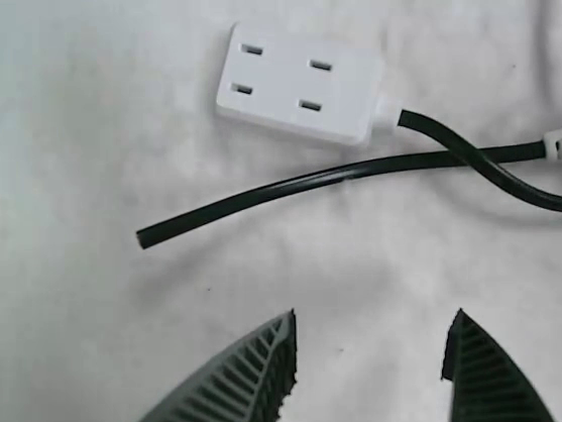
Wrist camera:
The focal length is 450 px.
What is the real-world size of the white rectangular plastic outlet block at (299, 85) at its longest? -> That's around 48 mm.
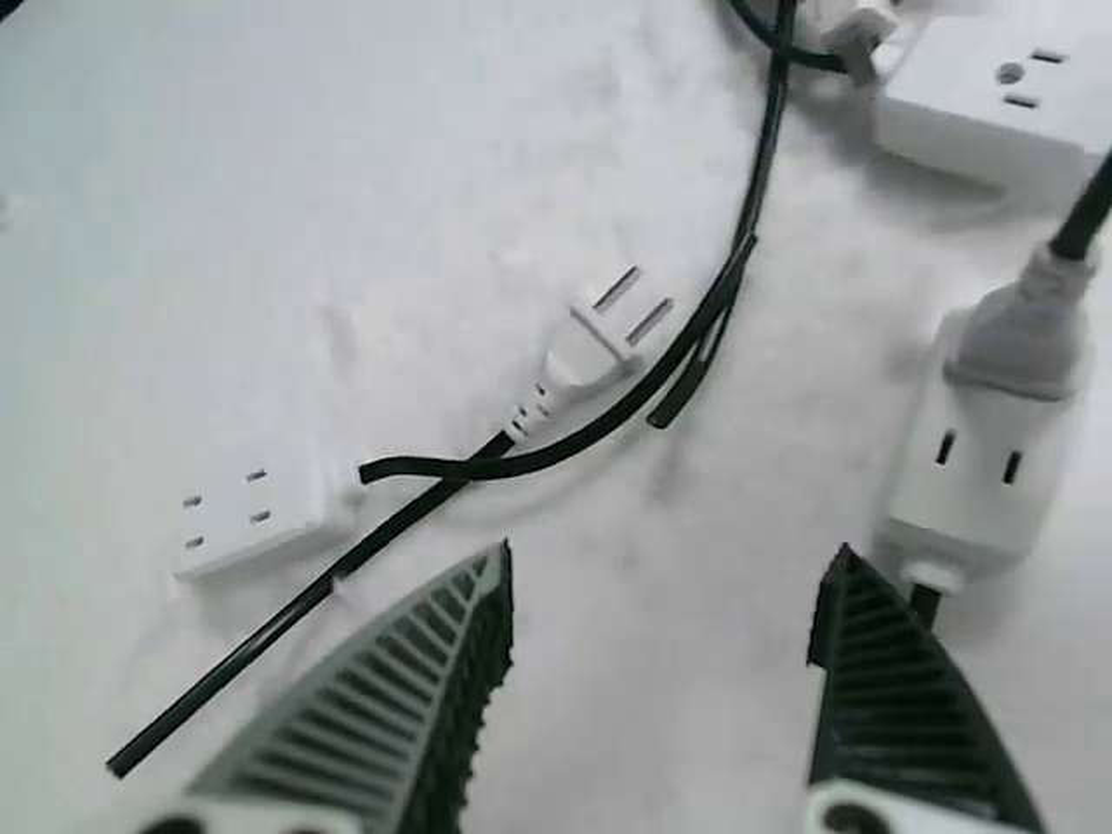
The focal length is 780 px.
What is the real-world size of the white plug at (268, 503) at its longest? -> That's around 51 mm.
